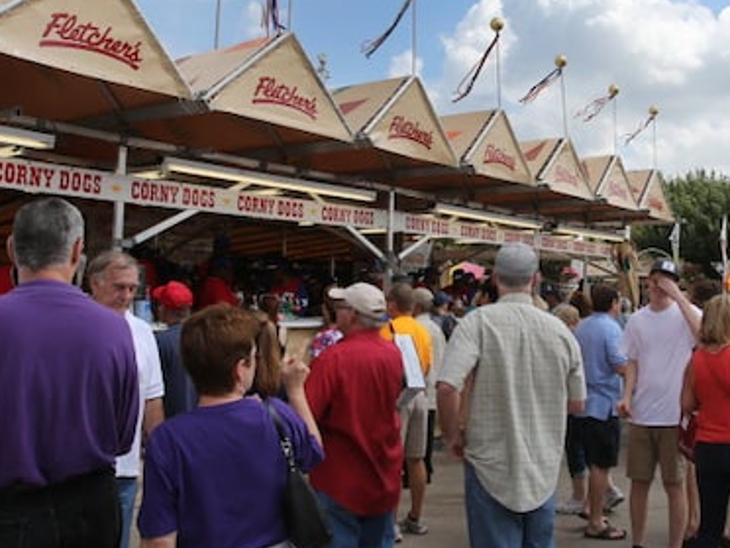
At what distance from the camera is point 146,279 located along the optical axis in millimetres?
8787

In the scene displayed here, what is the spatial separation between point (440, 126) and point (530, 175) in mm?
2669

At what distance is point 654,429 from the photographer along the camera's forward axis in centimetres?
507

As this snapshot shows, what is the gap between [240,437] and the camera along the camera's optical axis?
7.82 feet

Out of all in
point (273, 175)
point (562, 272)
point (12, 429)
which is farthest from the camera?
point (562, 272)

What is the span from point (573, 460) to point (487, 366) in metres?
3.36

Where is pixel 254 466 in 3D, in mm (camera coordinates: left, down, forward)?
(317, 560, 2395)

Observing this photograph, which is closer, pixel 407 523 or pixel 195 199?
pixel 407 523

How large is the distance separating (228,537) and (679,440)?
3.30 meters

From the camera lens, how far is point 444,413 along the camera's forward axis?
352 centimetres

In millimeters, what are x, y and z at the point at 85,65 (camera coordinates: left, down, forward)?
(2161, -1630, 6366)

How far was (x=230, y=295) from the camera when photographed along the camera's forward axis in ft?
27.4

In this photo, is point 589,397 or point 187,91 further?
point 187,91

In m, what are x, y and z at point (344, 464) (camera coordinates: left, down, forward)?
(0.08, 0.86, 3.70)

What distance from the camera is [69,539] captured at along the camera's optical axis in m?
2.26

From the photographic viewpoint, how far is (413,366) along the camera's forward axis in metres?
5.33

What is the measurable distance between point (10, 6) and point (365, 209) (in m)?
4.92

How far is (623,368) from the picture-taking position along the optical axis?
18.4 ft

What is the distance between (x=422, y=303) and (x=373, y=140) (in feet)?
9.77

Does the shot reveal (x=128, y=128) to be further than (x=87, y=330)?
Yes

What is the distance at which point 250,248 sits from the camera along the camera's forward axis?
1338 cm

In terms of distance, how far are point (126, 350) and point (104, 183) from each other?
4.93 meters

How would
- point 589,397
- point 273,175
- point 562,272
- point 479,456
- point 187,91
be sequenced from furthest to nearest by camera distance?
point 562,272 > point 273,175 > point 187,91 > point 589,397 > point 479,456
